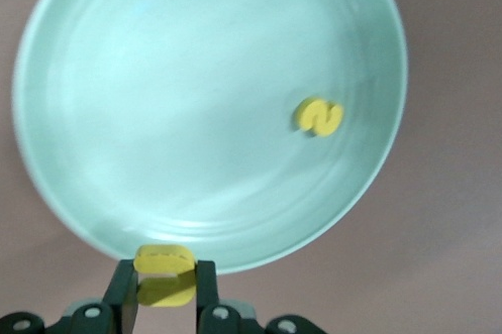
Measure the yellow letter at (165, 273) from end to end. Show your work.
Physical span ~ 2.4 cm
Edge pixels: (165, 244), (165, 307)
Apparent span = 307 - 244 = 63 px
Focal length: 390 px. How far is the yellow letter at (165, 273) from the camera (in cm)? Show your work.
Distance from the camera = focal length * physical span / apparent span = 390 * 2.4 / 63 = 14.9 cm
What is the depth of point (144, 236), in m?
0.23
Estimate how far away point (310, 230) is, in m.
0.24
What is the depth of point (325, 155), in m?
0.24
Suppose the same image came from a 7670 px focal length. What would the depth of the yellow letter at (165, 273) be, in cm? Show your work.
Distance from the camera = focal length * physical span / apparent span = 7670 * 2.4 / 63 = 292.2 cm
